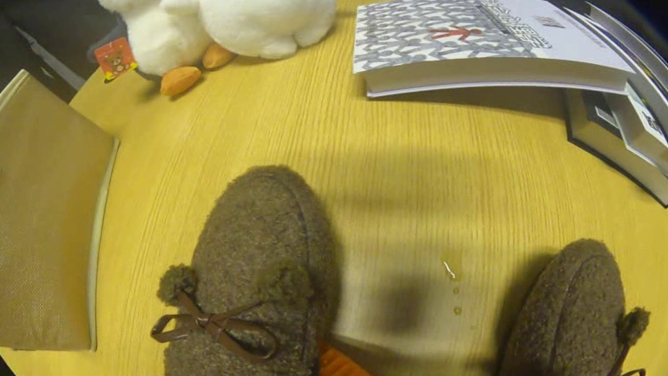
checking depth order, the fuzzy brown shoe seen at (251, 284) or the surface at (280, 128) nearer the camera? fuzzy brown shoe seen at (251, 284)
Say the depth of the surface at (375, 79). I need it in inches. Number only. 8.3
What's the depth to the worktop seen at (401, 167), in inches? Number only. 7.9
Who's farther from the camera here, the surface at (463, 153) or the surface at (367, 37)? surface at (367, 37)
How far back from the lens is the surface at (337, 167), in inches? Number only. 8.2
